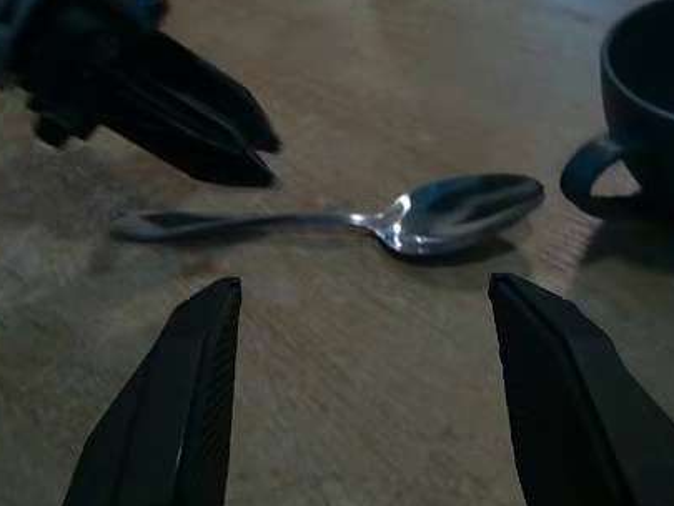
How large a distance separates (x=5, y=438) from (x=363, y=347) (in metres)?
0.14

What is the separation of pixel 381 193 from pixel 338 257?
42 millimetres

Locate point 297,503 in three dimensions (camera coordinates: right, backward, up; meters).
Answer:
(-0.013, -0.217, -0.079)

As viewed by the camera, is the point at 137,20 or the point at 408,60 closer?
the point at 137,20

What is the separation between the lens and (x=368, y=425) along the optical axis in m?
0.23

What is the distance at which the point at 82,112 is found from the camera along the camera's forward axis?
0.23 metres

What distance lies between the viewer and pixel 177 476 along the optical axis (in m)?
0.07

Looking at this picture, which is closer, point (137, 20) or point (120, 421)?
point (120, 421)

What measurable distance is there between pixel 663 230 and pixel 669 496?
0.22 m

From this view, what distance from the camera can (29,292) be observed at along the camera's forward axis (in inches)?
12.09

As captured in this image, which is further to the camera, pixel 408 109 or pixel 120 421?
pixel 408 109

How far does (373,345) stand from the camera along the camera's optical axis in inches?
9.90

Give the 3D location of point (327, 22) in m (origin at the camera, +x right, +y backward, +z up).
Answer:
(-0.006, -0.440, 0.154)

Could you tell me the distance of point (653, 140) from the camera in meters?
0.23

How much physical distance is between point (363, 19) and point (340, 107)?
0.334 feet

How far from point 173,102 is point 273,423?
0.396 feet

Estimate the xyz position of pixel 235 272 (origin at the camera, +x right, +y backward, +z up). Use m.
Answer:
(-0.044, -0.291, -0.008)

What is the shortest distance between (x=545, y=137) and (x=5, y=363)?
25.7cm

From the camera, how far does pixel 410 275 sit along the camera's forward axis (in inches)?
10.69

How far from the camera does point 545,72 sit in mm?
348

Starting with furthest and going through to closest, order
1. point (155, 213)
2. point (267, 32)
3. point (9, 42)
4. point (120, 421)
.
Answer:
point (267, 32) → point (155, 213) → point (9, 42) → point (120, 421)

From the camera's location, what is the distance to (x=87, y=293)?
30.0 cm

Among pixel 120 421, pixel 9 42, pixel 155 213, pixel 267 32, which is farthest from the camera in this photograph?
pixel 267 32
